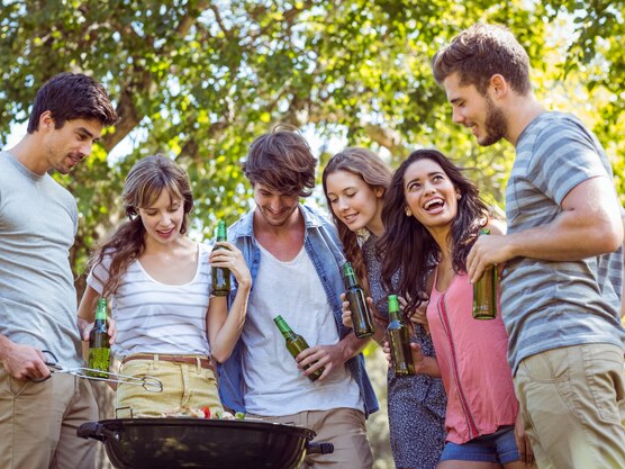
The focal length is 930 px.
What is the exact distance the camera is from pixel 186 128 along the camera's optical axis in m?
9.95

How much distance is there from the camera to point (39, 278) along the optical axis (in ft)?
12.3

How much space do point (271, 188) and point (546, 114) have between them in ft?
4.90

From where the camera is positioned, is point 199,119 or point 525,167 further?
point 199,119

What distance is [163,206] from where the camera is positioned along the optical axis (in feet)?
13.2

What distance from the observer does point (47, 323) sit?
3.73 metres

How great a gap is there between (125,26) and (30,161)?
553 centimetres

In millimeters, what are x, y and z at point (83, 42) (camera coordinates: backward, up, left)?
(-9559, 1969, 2343)

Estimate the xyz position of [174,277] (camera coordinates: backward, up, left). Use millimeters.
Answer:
(-4083, -187, 602)

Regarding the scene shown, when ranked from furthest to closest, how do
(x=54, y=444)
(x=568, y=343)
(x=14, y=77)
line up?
1. (x=14, y=77)
2. (x=54, y=444)
3. (x=568, y=343)

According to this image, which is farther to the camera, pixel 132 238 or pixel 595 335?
pixel 132 238

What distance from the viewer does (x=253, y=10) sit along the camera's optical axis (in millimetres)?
10341

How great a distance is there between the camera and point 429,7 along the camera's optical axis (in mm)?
10131

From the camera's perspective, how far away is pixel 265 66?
926 centimetres

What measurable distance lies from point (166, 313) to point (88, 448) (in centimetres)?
64

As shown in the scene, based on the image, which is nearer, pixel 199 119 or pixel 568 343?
pixel 568 343

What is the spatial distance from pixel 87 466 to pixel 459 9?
836cm

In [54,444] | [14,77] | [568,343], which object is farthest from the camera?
[14,77]

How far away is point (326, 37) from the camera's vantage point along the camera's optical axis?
33.7 ft

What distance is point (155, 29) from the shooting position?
9024 millimetres

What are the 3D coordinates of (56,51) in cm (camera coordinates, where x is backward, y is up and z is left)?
(-948, 186, 260)

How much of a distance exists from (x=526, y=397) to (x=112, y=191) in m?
7.50

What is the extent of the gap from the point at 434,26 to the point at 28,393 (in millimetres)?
7385
